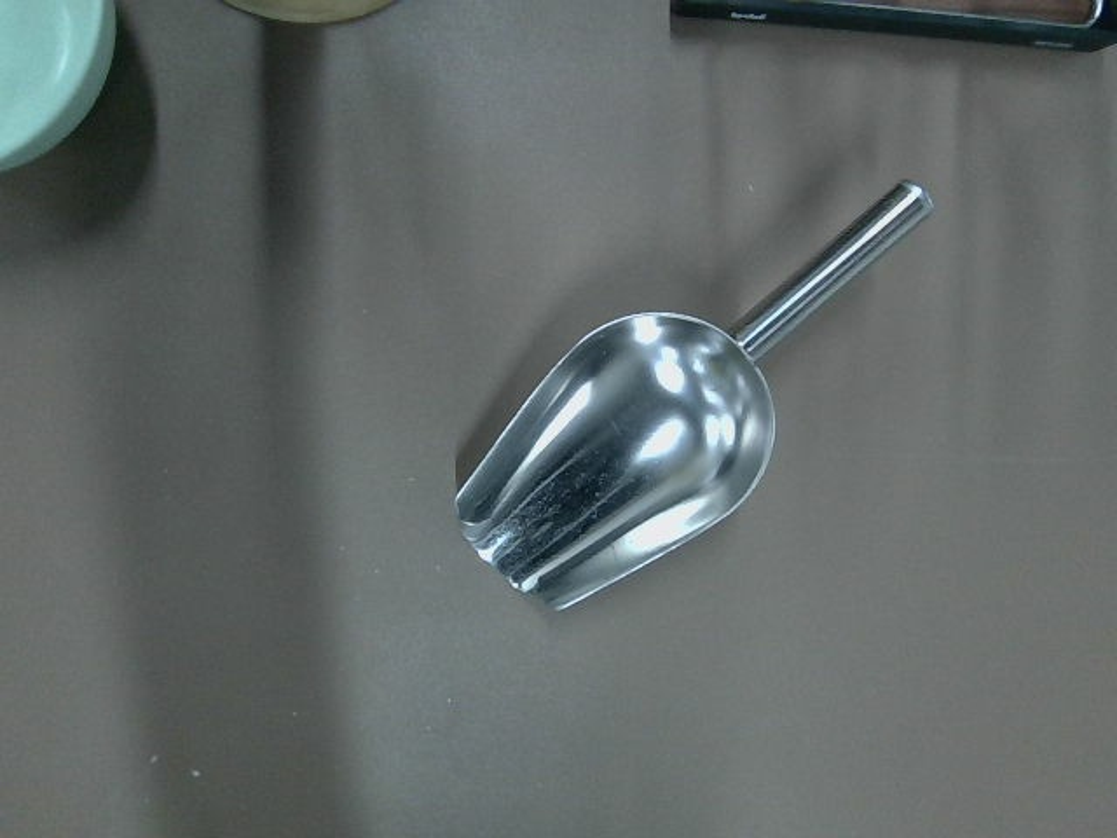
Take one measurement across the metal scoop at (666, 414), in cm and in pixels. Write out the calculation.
Actual size ≈ 22.9 cm
Edge pixels: (504, 577), (887, 194)
Size in pixels = √((887 − 504)² + (577 − 194)²) = 542 px
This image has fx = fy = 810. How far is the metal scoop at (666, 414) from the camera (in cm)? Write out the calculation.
Depth = focal length × actual size ÷ size in pixels = 810 × 22.9 ÷ 542 = 34.2 cm
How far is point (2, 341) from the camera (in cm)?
33.5
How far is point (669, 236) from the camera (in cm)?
35.9
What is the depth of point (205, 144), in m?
0.335
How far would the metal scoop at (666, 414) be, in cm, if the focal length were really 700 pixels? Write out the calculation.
Depth = focal length × actual size ÷ size in pixels = 700 × 22.9 ÷ 542 = 29.6 cm
